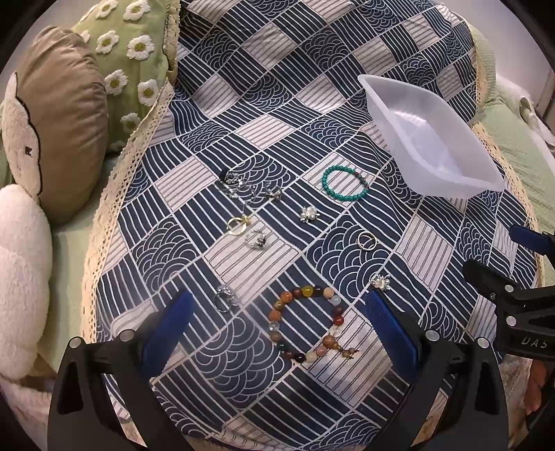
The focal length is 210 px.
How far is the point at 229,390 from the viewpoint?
0.492 feet

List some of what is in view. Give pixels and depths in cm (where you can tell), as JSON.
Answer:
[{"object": "small flower charm", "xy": [381, 282], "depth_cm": 19.3}, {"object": "patterned cloth", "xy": [264, 146], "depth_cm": 29.4}, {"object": "mixed-bead bracelet", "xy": [309, 323]}]

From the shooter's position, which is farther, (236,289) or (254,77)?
(254,77)

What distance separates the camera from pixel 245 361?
0.164 meters

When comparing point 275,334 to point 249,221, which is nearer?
point 275,334

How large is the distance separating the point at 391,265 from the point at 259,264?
139mm

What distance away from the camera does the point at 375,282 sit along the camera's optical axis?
0.636 ft

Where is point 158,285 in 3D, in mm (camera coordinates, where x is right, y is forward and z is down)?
(-125, 196, 58)

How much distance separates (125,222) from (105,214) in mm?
36

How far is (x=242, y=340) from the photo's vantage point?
0.173 meters

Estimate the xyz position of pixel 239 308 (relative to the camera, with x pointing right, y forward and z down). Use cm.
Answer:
(-3.4, 18.6, 7.2)

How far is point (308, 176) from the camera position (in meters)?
0.262

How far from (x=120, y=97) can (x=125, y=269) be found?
27.3cm

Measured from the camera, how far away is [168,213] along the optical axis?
0.240 m

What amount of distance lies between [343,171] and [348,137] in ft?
0.271

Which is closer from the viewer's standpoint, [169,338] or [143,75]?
[169,338]

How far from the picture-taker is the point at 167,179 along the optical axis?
10.58 inches

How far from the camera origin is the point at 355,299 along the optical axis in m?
0.188
